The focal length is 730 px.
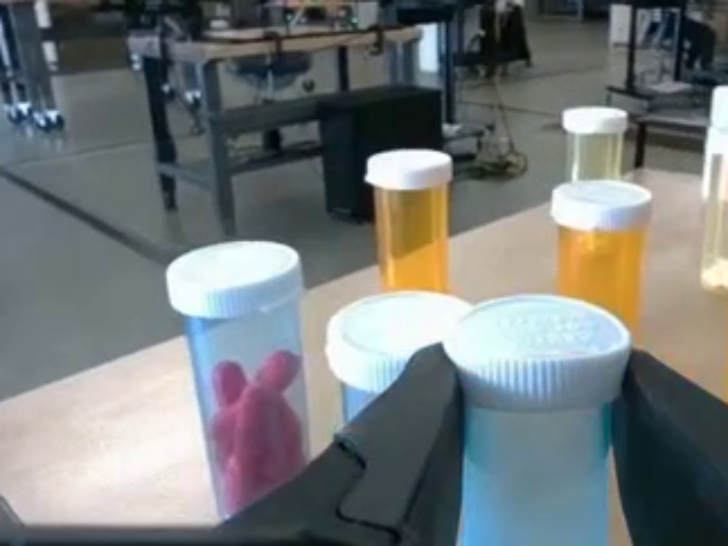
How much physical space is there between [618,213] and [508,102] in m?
5.156

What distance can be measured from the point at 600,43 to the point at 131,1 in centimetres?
371.8

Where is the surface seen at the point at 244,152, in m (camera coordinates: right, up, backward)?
(-0.608, 0.635, -3.968)

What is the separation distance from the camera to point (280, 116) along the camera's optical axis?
11.548 ft

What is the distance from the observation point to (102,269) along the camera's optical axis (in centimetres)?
318.9

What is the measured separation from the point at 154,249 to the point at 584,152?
3.231 meters

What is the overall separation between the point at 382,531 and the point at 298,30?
384.9cm

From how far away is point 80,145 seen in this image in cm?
509.6

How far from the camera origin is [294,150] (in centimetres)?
377.3

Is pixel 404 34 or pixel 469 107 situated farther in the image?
pixel 469 107

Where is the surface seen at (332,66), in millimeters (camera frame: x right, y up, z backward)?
(-176, 1238, -4442)

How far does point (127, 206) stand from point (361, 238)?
1348 millimetres

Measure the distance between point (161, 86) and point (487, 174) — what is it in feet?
5.566

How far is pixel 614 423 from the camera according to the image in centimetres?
9.6

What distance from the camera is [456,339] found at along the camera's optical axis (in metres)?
0.098

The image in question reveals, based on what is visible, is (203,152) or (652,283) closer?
(652,283)

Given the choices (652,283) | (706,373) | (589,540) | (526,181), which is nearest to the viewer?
(589,540)

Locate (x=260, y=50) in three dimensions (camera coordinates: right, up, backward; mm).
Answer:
(-460, 1016, -3429)

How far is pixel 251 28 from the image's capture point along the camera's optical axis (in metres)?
3.701

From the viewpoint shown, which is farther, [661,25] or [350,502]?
[661,25]

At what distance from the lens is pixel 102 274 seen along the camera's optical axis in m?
3.162

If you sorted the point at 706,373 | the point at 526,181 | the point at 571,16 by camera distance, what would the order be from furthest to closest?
1. the point at 571,16
2. the point at 526,181
3. the point at 706,373

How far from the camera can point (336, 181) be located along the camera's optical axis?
11.788ft
